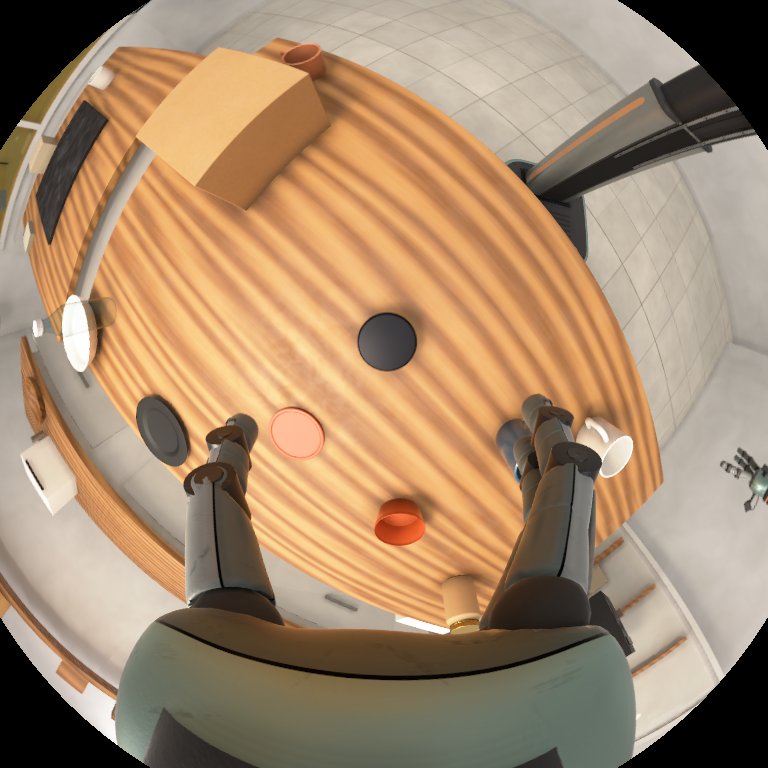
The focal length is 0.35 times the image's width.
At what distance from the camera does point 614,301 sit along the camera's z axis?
1092 mm

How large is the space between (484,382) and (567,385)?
17.1cm

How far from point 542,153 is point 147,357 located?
5.930 ft

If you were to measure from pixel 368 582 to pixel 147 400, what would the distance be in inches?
28.44

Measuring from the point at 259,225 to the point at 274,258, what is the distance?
0.217 feet

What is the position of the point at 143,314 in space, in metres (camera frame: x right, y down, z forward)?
(-0.501, -0.145, 0.393)

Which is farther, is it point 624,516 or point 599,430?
point 624,516

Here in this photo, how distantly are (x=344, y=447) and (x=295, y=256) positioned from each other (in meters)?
0.33

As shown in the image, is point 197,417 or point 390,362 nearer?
point 390,362

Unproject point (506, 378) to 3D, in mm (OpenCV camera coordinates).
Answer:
(202, -9, 415)

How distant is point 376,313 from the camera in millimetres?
391

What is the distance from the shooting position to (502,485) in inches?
19.06

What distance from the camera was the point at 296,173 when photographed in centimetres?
32.0

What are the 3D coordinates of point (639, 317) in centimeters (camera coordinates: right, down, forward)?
(157.2, -40.9, 110.2)

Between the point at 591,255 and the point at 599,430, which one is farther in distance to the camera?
the point at 591,255

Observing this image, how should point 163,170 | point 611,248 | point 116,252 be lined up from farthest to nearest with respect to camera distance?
point 611,248 → point 116,252 → point 163,170

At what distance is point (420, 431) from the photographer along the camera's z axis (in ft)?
1.47

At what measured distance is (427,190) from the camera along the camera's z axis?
328 millimetres

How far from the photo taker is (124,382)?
444 millimetres

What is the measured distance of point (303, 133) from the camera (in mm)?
267

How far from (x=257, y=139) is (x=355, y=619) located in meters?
1.85

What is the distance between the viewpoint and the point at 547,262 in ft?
1.15

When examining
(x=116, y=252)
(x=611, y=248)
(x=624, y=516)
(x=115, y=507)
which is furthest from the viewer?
(x=611, y=248)
